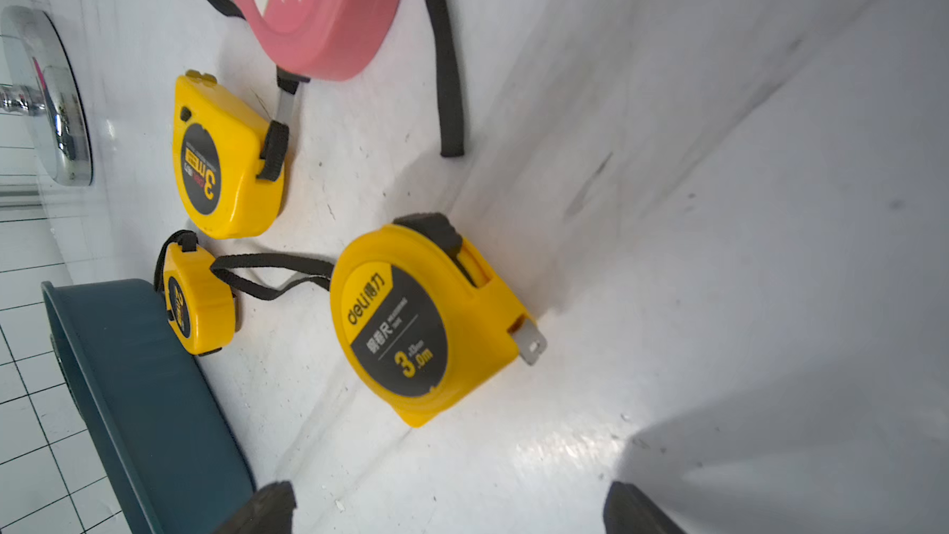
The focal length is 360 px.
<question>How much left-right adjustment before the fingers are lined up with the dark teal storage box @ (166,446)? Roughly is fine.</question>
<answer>It's 205 mm left.</answer>
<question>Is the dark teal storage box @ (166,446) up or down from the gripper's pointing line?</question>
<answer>Move the gripper down.</answer>
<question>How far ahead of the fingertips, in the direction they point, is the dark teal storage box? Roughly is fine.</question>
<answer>Around 121 mm to go.</answer>
